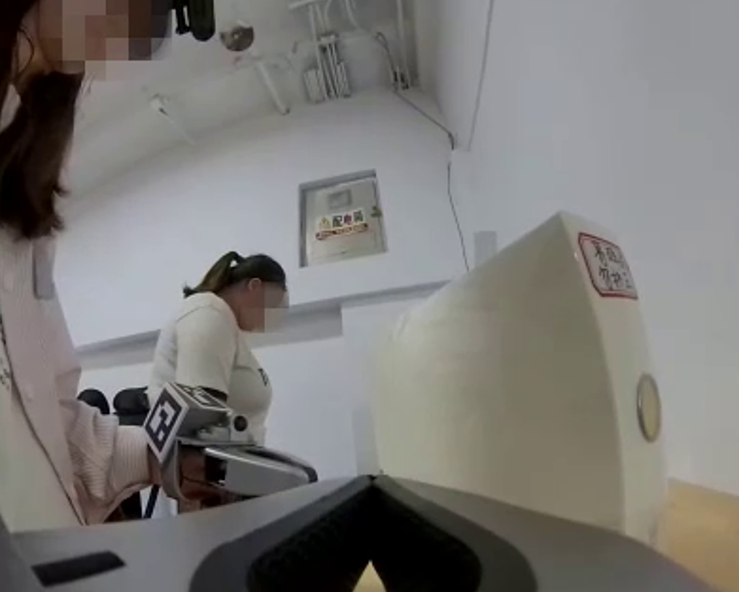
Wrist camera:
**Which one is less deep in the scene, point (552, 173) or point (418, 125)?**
point (552, 173)

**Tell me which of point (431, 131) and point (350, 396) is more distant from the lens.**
point (431, 131)

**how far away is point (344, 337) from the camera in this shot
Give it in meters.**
1.33 m

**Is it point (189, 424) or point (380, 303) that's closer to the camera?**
point (189, 424)

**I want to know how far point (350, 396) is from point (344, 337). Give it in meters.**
0.28 m

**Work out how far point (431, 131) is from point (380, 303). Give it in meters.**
1.20 m

